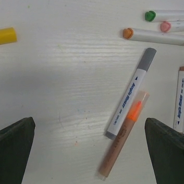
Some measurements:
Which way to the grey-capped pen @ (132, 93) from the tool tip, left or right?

Going by the photo, right.

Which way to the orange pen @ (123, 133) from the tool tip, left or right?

Going by the photo, right.

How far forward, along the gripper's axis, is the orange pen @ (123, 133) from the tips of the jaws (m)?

Close to 0.043 m.

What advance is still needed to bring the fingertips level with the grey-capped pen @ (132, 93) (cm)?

The grey-capped pen @ (132, 93): 7.9 cm.

